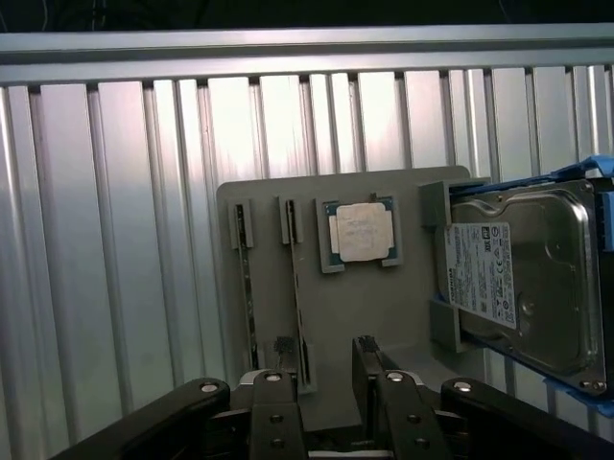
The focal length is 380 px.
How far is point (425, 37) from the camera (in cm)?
31.3
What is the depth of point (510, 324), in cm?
21.7
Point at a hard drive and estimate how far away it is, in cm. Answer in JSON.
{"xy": [554, 287], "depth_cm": 18.4}
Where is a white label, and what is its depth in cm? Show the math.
Location: (481, 272)
Edges: (476, 223), (482, 317)
Size in pixels = √((482 − 476)² + (317 − 223)²) = 94 px
True size ≈ 6.1 cm
Distance from the camera = focal length × true size ÷ size in pixels = 380 × 6.1 ÷ 94 = 24.7 cm
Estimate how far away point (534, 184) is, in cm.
19.7
